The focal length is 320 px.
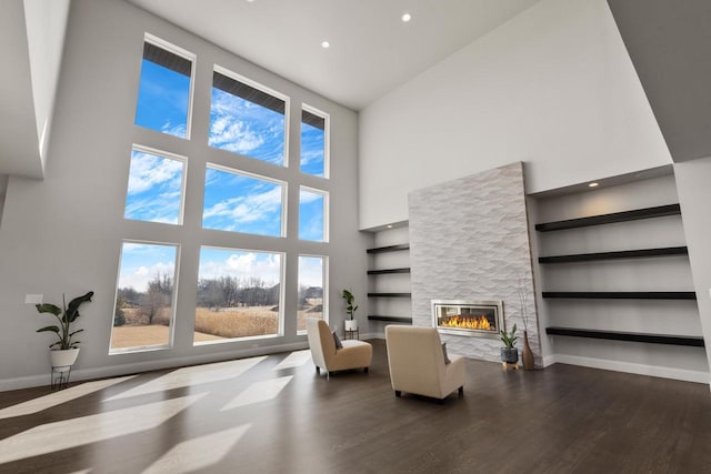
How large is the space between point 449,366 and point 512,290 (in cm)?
262

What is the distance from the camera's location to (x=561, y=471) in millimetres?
2279

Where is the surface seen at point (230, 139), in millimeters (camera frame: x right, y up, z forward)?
(-2827, 2211, 7293)

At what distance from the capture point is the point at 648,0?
1.70m

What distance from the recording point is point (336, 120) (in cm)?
936

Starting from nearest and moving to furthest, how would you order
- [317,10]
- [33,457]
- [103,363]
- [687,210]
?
1. [33,457]
2. [687,210]
3. [103,363]
4. [317,10]

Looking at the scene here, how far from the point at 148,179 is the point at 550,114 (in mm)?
7450

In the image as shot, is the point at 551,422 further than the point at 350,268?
No

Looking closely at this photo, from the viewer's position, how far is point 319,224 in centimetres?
868

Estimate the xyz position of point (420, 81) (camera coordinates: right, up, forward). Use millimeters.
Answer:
(1636, 3915, 8117)

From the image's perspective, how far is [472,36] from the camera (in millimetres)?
6914

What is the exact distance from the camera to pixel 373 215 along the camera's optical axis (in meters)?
8.88

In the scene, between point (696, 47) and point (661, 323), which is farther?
point (661, 323)

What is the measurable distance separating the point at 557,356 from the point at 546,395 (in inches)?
83.5

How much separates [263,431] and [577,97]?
21.6ft

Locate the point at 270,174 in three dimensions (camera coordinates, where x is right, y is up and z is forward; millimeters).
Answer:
(-2028, 1485, 7695)

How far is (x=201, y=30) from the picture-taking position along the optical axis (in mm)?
6754

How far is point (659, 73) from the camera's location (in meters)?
2.35

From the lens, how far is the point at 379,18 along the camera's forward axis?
6.39 metres

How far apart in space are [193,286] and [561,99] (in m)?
7.52

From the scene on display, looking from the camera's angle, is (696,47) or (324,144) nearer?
(696,47)

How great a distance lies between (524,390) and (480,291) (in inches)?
89.4

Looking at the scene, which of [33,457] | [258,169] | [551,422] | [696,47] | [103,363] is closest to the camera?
[696,47]
